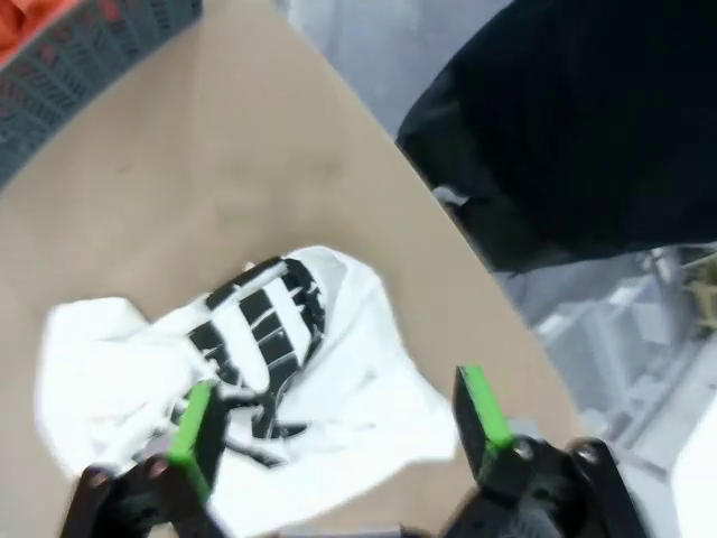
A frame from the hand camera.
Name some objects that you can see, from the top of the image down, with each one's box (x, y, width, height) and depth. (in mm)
- gray plastic basket: [0, 0, 203, 188], 211 mm
- white t-shirt: [36, 247, 421, 289], 269 mm

